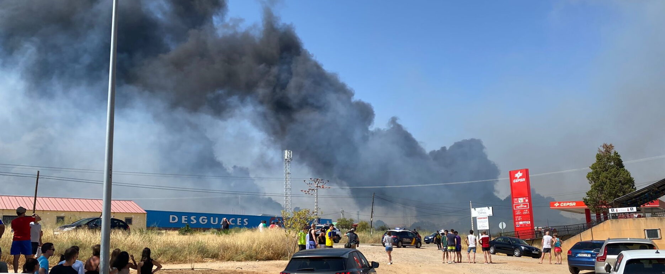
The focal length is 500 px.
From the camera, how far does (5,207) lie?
45.1 meters

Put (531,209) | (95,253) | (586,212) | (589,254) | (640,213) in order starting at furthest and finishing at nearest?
(586,212), (531,209), (640,213), (589,254), (95,253)

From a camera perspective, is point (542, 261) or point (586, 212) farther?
point (586, 212)

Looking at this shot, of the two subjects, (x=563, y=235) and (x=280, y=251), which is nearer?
(x=280, y=251)

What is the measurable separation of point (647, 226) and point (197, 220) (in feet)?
143

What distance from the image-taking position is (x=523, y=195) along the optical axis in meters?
44.9

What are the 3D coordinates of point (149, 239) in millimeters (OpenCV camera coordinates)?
(-8081, 4507, 21828)

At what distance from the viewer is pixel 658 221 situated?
33.8 metres

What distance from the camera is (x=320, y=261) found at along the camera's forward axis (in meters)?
9.80

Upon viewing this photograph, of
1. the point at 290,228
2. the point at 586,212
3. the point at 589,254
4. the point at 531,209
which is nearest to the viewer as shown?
the point at 589,254

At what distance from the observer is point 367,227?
7425 cm

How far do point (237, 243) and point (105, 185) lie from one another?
14.7 m

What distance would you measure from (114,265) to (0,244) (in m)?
11.2

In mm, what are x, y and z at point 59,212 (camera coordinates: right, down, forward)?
(-25871, 7138, 47000)

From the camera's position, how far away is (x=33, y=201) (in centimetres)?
4750

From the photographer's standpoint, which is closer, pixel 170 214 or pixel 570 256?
pixel 570 256

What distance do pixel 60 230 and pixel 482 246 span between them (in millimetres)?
19721

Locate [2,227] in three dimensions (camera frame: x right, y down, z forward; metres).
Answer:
(-6.88, 1.89, 10.32)

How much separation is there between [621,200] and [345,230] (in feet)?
86.1

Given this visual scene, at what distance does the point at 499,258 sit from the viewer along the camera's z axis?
30.1m

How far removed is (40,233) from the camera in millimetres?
12742

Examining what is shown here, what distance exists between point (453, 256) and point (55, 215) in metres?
37.2

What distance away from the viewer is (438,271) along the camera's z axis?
2055 centimetres
